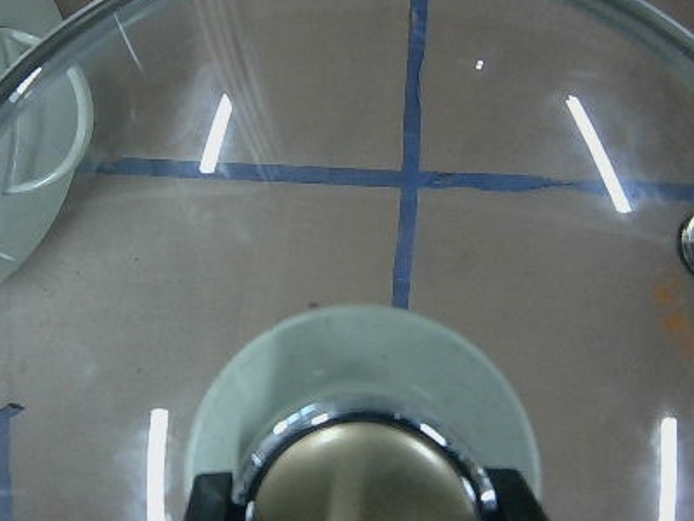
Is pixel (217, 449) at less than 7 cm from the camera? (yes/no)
No.

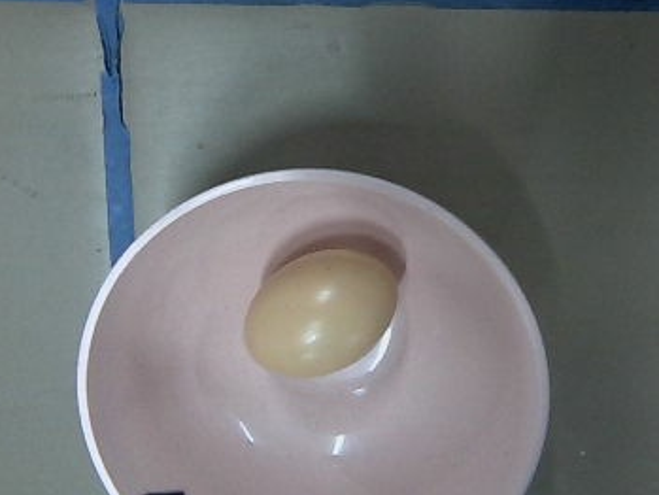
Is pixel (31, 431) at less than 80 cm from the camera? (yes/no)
Yes.

